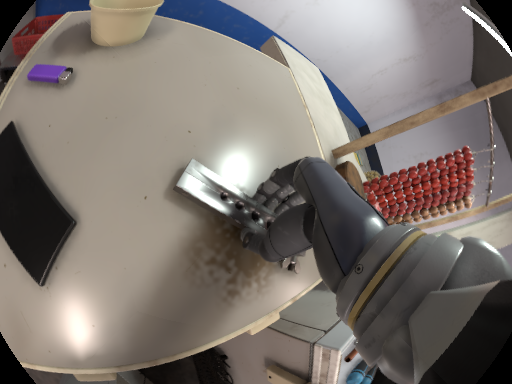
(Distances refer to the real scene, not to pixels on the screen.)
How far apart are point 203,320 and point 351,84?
2.188m

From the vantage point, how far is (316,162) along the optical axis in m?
0.122

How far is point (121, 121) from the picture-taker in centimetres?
13.1

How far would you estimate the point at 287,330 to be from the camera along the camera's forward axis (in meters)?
0.266

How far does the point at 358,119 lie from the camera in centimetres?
209.3

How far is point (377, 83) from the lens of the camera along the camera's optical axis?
54.86 inches

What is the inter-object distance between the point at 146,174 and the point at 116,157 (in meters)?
0.035

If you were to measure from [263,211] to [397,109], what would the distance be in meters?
2.807

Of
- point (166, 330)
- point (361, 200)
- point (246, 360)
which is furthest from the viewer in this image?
point (246, 360)

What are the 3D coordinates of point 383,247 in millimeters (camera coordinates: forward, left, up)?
(53, -49, -21)

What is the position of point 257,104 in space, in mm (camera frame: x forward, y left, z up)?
(269, -3, 146)

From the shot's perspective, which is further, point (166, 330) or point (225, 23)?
point (225, 23)

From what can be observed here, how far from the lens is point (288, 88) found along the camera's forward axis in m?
0.363

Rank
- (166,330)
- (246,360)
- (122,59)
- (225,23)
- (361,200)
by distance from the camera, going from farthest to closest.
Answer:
(225,23) → (246,360) → (122,59) → (166,330) → (361,200)

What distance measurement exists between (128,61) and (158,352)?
0.330m

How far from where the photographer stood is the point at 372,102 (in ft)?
5.622

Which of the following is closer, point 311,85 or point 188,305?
point 188,305

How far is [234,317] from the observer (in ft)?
0.510

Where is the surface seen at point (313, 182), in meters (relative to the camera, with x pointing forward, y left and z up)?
(0.107, -0.036, 0.006)

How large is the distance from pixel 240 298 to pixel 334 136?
0.593m

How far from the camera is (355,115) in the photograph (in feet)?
6.608

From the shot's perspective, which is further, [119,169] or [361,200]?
[119,169]

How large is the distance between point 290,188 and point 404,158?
2.495m
